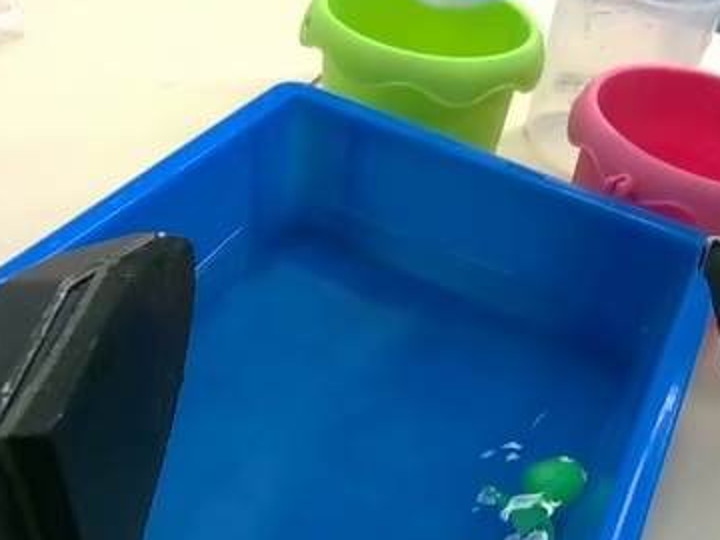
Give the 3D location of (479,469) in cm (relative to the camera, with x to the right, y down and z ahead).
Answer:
(4.2, 7.0, 27.4)

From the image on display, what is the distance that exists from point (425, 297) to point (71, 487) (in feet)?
0.956

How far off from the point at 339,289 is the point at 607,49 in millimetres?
218

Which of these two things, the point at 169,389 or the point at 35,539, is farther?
the point at 169,389

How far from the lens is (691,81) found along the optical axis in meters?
0.376

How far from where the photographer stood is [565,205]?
0.305 meters

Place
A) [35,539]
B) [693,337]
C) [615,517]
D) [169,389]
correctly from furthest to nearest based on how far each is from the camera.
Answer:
[693,337] > [615,517] > [169,389] > [35,539]

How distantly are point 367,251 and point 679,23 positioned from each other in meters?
0.228

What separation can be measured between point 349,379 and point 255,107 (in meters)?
0.116

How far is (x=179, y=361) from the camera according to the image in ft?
0.308

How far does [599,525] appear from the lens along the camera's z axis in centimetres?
19.8

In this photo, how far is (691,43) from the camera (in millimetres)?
441

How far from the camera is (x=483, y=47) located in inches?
16.09

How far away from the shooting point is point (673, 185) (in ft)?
1.001

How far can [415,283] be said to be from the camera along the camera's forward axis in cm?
35.1

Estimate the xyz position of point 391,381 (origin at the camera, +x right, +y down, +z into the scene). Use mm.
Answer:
(12, 44, 313)

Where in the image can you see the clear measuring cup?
(625,11)

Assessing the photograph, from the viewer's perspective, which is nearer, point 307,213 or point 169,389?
point 169,389
